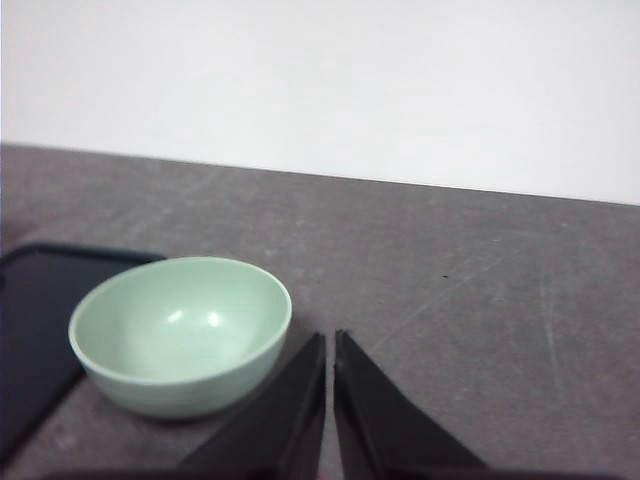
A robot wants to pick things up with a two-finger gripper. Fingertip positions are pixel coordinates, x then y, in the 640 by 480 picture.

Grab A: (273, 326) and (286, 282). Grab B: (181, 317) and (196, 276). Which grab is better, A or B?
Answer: B

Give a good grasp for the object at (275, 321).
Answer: [[59, 399], [126, 358]]

